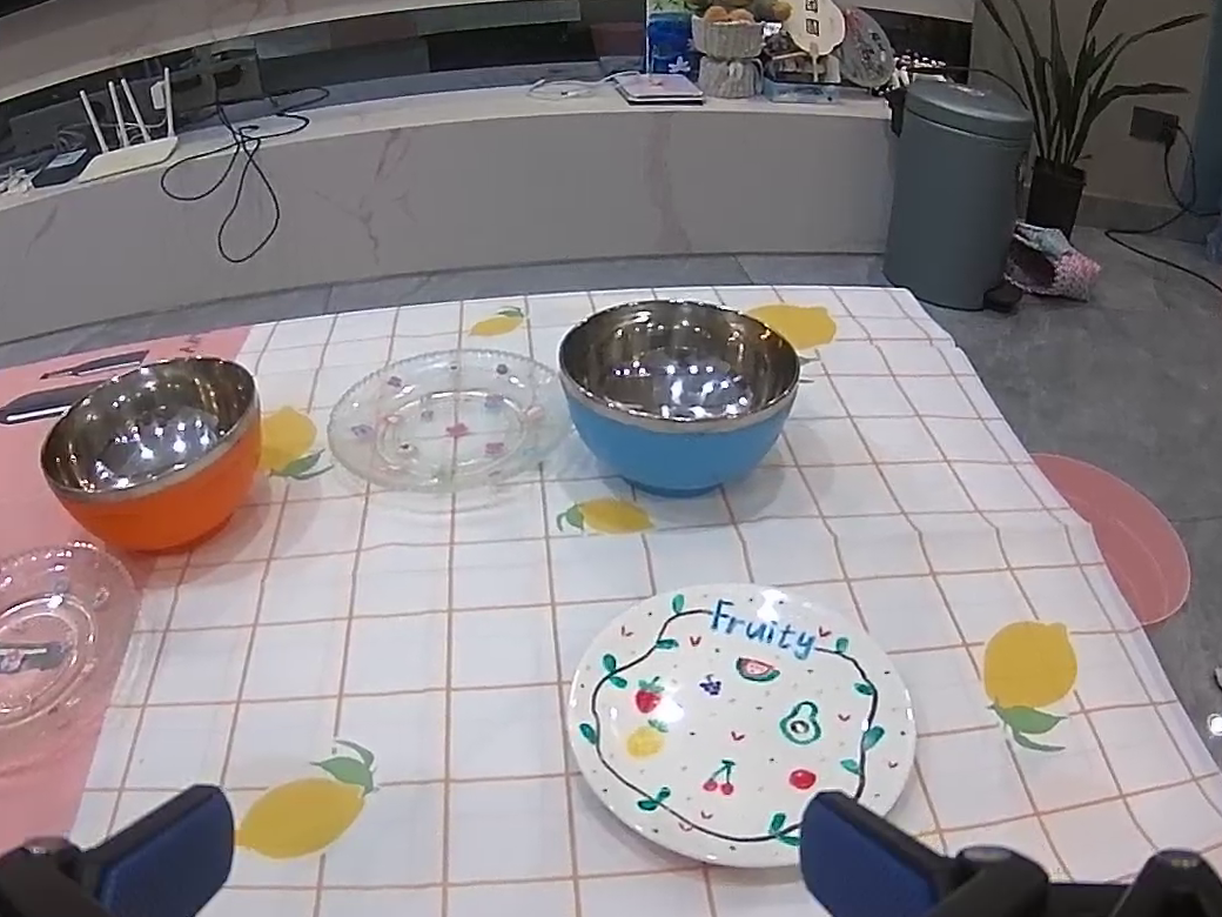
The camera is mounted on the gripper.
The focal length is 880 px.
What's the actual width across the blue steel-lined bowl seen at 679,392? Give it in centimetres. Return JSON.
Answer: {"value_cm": 11}
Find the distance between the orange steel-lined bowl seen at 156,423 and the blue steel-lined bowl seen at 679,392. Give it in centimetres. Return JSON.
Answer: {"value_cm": 31}
